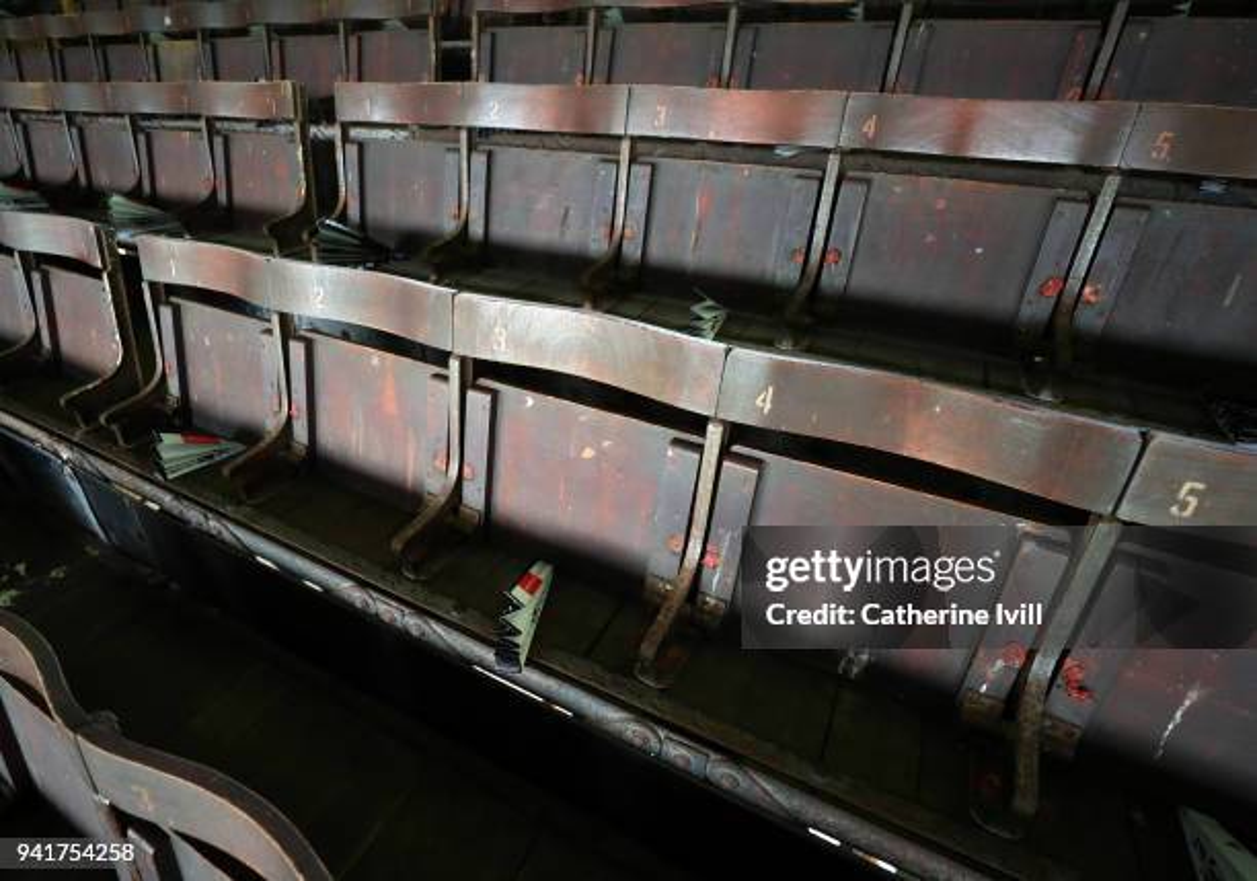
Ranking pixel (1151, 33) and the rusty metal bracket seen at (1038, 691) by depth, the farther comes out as pixel (1151, 33).
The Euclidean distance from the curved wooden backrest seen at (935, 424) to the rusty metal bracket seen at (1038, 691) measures 33.5 cm.
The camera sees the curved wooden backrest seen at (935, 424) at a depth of 80.4 cm.
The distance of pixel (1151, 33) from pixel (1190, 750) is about 112.9 cm.
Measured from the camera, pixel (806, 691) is 90.9 cm away.
